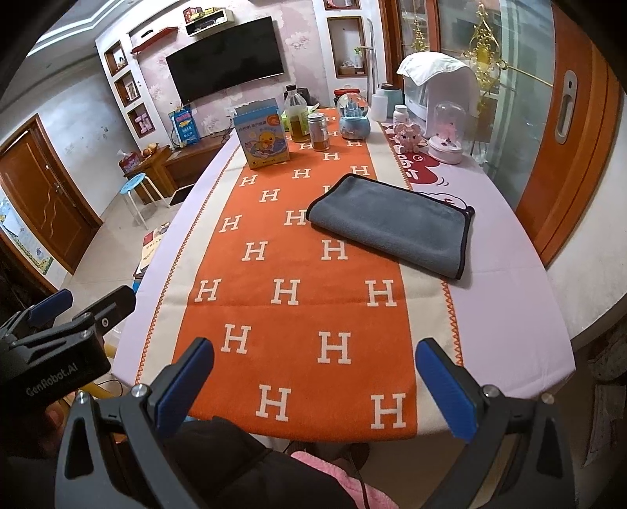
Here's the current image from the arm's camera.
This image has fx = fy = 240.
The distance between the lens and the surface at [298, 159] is 64.4 centimetres.
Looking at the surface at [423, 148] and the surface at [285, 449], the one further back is the surface at [285, 449].
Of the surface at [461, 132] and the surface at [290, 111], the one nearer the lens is the surface at [461, 132].
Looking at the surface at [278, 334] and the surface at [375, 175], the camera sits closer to the surface at [278, 334].
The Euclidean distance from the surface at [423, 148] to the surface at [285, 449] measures 122.9 centimetres.
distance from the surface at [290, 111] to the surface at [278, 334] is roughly 66.1 centimetres
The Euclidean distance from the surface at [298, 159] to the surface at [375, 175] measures 23.8 centimetres.
